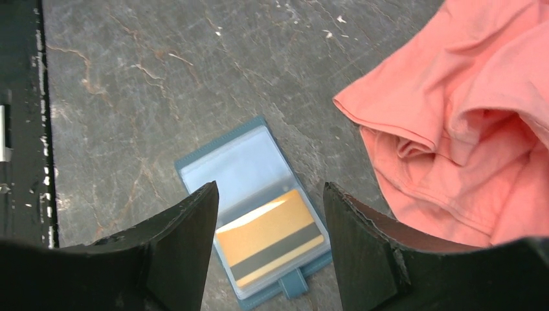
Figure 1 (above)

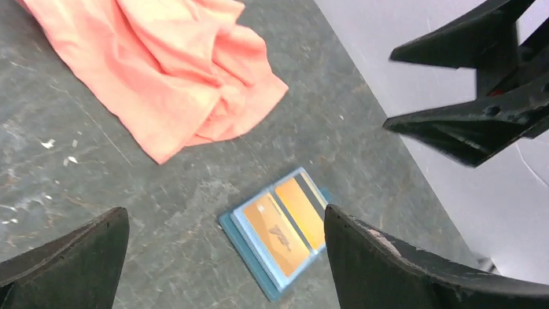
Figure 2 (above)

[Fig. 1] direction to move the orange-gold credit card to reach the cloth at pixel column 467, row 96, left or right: right
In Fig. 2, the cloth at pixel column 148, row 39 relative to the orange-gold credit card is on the left.
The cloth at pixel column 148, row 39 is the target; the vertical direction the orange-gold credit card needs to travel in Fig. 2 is up.
